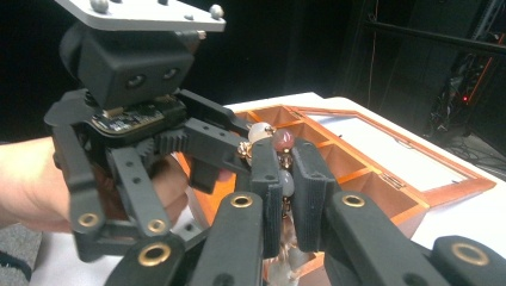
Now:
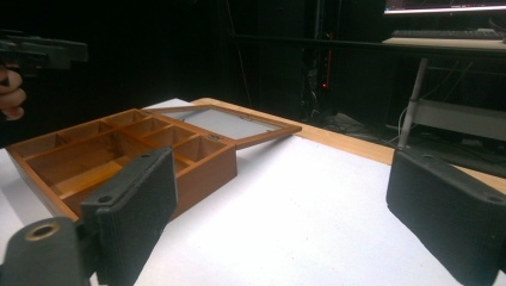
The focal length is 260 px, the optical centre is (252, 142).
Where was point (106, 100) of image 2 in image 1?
[230, 71]
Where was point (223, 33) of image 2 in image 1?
[363, 19]
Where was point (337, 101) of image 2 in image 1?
[476, 122]
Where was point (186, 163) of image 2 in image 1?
hidden
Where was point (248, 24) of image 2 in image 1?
[398, 12]
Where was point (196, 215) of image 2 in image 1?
out of view
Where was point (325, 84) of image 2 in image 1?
[467, 97]
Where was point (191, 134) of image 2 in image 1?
[359, 164]
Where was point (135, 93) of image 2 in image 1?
[256, 69]
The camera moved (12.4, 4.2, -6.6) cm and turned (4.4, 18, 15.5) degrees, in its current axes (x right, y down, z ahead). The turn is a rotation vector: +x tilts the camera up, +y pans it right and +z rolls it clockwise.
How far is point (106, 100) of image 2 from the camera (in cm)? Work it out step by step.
Same point in image 1: (230, 71)
Lens distortion: small
With the camera's turn undone = (230, 71) rotated by (-4.4, -18, -15.5) degrees = (127, 107)
Shift in x = 127 - 106 = 21 px
Pixels from centre = 127 - 252 = -125 px
Depth = (focal length * move right - pixels from centre * move ahead) / shift = (260 * 12.4 - (-125) * (-6.6)) / 21 = (3224 - 825) / 21 = 2399 / 21 = 114.2 cm
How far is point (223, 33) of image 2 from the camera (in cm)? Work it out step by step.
Same point in image 1: (363, 19)
Lens distortion: small
With the camera's turn undone = (363, 19) rotated by (-4.4, -18, -15.5) degrees = (244, 37)
Shift in x = 244 - 223 = 21 px
Pixels from centre = 244 - 252 = -8 px
Depth = (focal length * move right - pixels from centre * move ahead) / shift = (260 * 12.4 - (-8) * (-6.6)) / 21 = (3224 - 52.8) / 21 = 3171.2 / 21 = 151.0 cm
